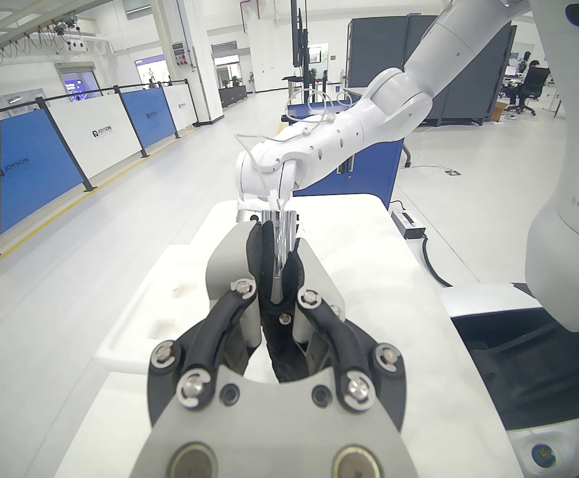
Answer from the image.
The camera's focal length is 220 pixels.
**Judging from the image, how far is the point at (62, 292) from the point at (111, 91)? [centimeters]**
Straight line: 386.2 centimeters.

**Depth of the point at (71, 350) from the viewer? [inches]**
It's 41.9 inches away.

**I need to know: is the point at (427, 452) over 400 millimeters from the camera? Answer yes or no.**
No.

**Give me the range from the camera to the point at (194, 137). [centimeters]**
The point at (194, 137) sits about 486.4 centimeters away.

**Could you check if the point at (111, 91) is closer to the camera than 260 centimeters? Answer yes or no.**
No.

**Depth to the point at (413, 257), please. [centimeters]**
It's roughly 50.3 centimeters from the lens.

